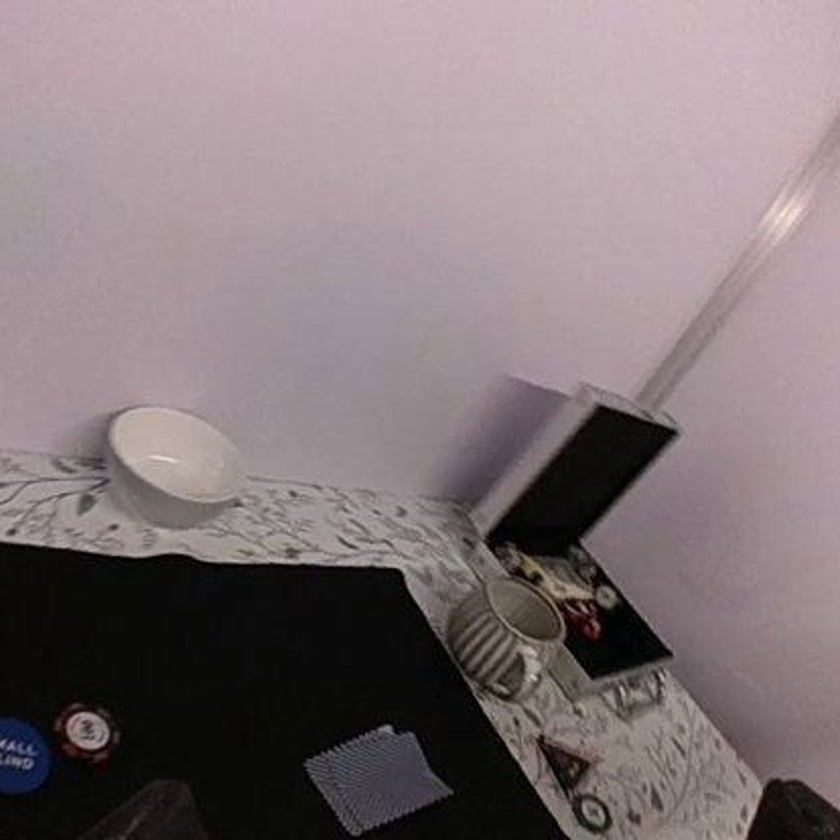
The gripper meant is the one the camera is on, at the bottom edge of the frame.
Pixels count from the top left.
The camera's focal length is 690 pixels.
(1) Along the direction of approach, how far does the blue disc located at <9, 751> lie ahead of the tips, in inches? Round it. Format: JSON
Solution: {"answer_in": 6}
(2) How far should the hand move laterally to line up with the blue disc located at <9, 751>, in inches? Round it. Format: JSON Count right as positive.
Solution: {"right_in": -10}
